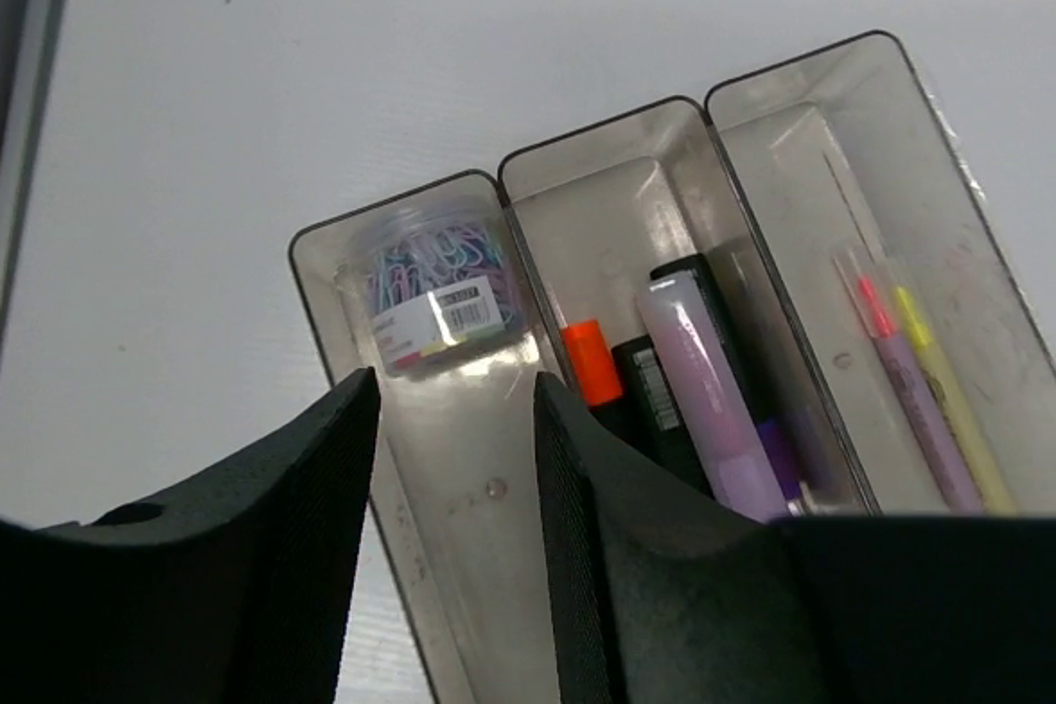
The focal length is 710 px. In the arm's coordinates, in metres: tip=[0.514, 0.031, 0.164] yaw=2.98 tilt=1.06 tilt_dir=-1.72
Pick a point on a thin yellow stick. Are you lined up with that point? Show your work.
Thin yellow stick: at (936, 385)
Going straight down, the gripper lands at: (477, 403)
Gap right in the picture ≈ 0.192 m
Gap up in the picture ≈ 0.009 m
Picture right, in the arm's axes = (cos(yaw), sin(yaw)) = (cos(2.98), sin(2.98)) = (-0.987, 0.161)
Picture up, in the arm's axes = (-sin(yaw), cos(yaw)) = (-0.161, -0.987)
Move = gap right × picture right + gap up × picture up = 0.192 × (-0.987, 0.161) + 0.009 × (-0.161, -0.987) = (-0.191, 0.022) m
New position = tip + move = (0.514, 0.031) + (-0.191, 0.022) = (0.323, 0.053) m
Distance to move = √((-0.191)² + 0.022²) = 0.192 m
Lined up (within 0.02 m)? 0.192 ≥ 0.02, so no
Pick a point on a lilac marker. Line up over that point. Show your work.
Lilac marker: at (708, 403)
Going straight down, the gripper lands at: (477, 403)
Gap right in the picture ≈ 0.089 m
Gap up in the picture ≈ 0.000 m
Picture right, in the arm's axes = (cos(yaw), sin(yaw)) = (cos(2.98), sin(2.98)) = (-0.987, 0.161)
Picture up, in the arm's axes = (-sin(yaw), cos(yaw)) = (-0.161, -0.987)
Move = gap right × picture right + gap up × picture up = 0.089 × (-0.987, 0.161) + 0.000 × (-0.161, -0.987) = (-0.088, 0.014) m
New position = tip + move = (0.514, 0.031) + (-0.088, 0.014) = (0.426, 0.045) m
Distance to move = √((-0.088)² + 0.014²) = 0.089 m
Lined up before the move (within 0.02 m)? 0.089 ≥ 0.02, so no
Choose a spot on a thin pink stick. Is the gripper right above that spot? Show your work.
Thin pink stick: at (880, 322)
Going straight down, the gripper lands at: (477, 403)
Gap right in the picture ≈ 0.171 m
Gap up in the picture ≈ 0.036 m
Picture right, in the arm's axes = (cos(yaw), sin(yaw)) = (cos(2.98), sin(2.98)) = (-0.987, 0.161)
Picture up, in the arm's axes = (-sin(yaw), cos(yaw)) = (-0.161, -0.987)
Move = gap right × picture right + gap up × picture up = 0.171 × (-0.987, 0.161) + 0.036 × (-0.161, -0.987) = (-0.175, -0.008) m
New position = tip + move = (0.514, 0.031) + (-0.175, -0.008) = (0.339, 0.023) m
Distance to move = √((-0.175)² + (-0.008)²) = 0.175 m
Lined up (within 0.02 m)? 0.175 ≥ 0.02, so no
